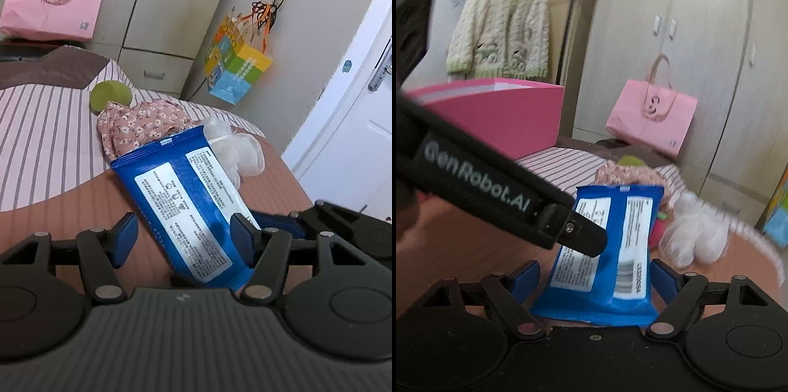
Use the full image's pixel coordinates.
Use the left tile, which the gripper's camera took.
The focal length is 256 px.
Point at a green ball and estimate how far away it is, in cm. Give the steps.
Location: (109, 94)
Opposite edges: (89, 101), (131, 89)
Size in pixels = √((131 - 89)² + (101 - 89)²) = 44 px
Physical size ≈ 4.9 cm
Distance from the camera = focal length × physical size / size in pixels = 256 × 4.9 / 44 = 28.5 cm
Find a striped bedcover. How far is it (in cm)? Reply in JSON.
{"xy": [18, 152], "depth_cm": 18.9}
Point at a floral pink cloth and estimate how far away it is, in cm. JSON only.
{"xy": [141, 124], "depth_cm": 20.2}
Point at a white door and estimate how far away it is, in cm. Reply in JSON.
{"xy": [384, 101], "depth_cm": 60.8}
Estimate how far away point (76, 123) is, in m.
0.249
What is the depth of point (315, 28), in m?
0.542
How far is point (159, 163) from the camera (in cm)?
17.9
